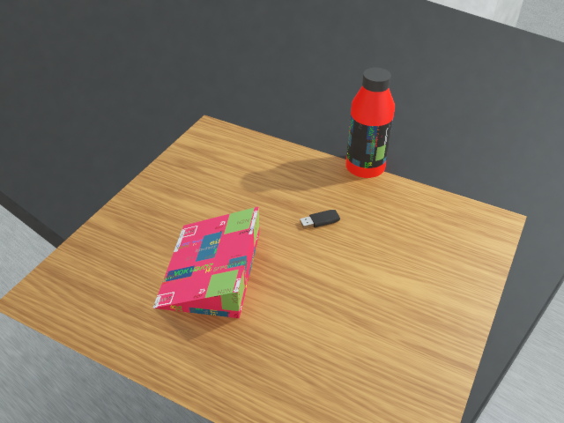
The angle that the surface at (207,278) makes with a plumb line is 65°.
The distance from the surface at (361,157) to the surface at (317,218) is 10.0 centimeters.
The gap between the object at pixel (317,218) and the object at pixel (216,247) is 4.7 centimeters.
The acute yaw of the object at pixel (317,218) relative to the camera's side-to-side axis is 19°.
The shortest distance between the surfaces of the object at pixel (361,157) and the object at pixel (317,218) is 7.3 centimeters.
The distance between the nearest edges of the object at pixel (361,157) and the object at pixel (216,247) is 15.0 centimeters.
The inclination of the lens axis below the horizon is 43°.
